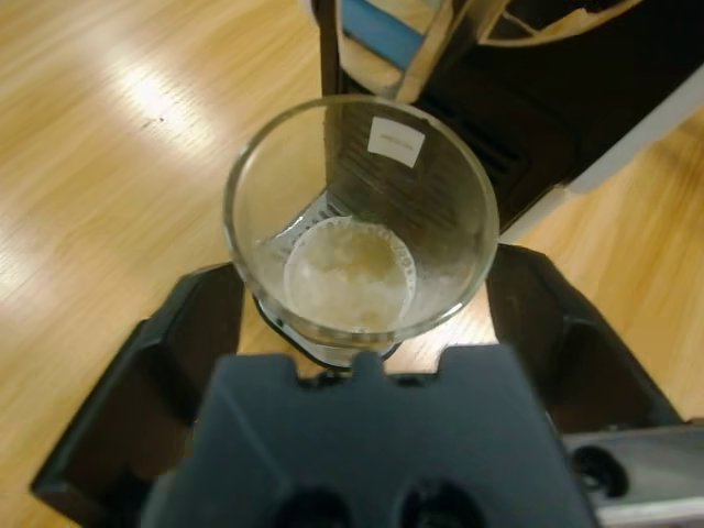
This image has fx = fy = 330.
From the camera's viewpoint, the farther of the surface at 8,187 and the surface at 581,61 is the surface at 8,187.
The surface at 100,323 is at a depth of 17 cm.
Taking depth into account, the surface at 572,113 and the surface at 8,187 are 28 cm apart.
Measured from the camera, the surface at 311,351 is 16 cm away.
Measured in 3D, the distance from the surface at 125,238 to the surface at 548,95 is 21 cm.
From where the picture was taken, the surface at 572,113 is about 8 cm away.
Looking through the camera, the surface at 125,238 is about 19 cm away.
